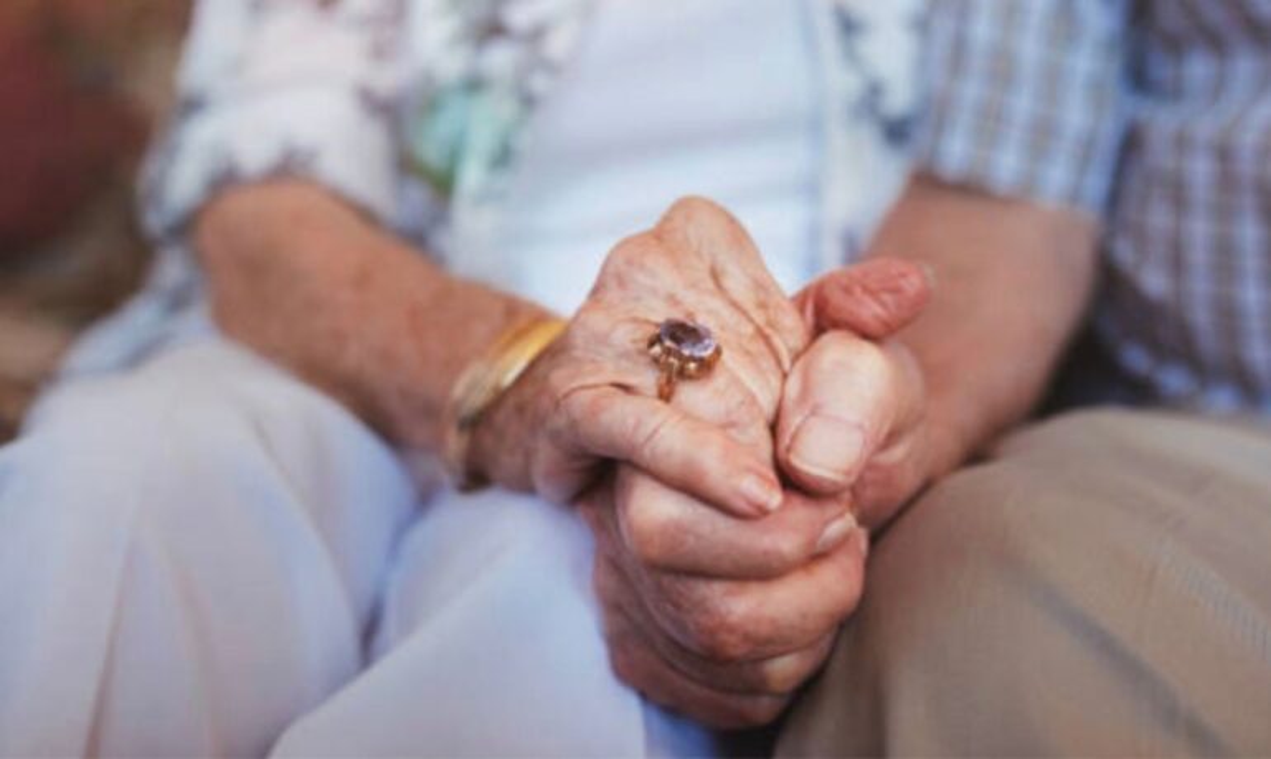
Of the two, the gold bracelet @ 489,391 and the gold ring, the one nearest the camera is the gold ring.
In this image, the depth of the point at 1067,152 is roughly 722 millimeters.
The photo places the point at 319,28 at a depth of 725 millimeters.
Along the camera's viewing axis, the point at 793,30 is 674 millimeters out.
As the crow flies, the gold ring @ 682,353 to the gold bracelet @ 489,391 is 96 millimeters.
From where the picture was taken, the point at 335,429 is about 648 millimeters away.
